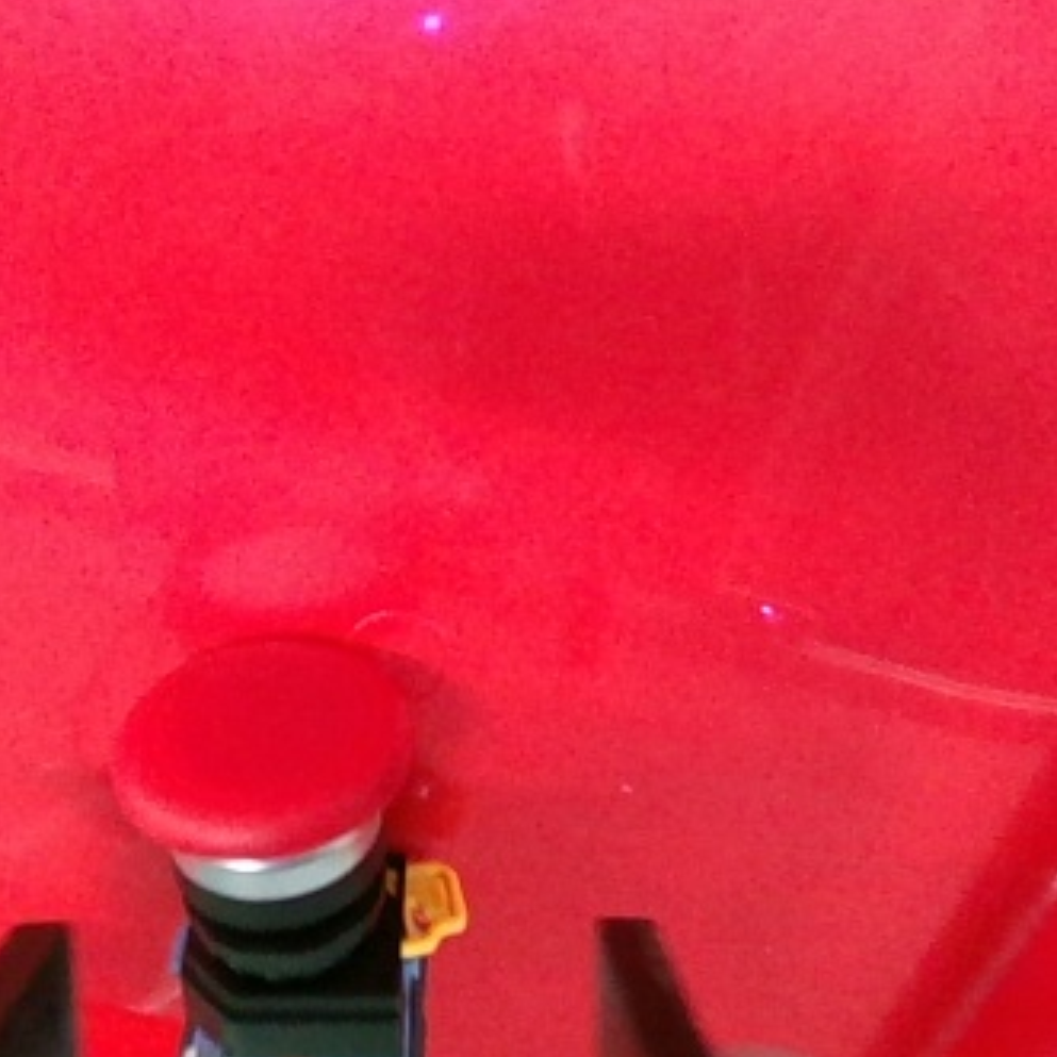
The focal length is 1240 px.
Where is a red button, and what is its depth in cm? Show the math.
Position in the image: (282, 755)
Edges: (116, 748), (419, 748)
Apparent span = 419 - 116 = 303 px
Real span ≈ 4.0 cm
Distance from the camera = focal length × real span / apparent span = 1240 × 4.0 / 303 = 16.4 cm
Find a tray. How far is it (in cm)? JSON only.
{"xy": [662, 260], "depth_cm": 14.5}
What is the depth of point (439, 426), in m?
0.157
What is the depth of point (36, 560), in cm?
17.0
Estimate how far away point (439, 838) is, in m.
0.192
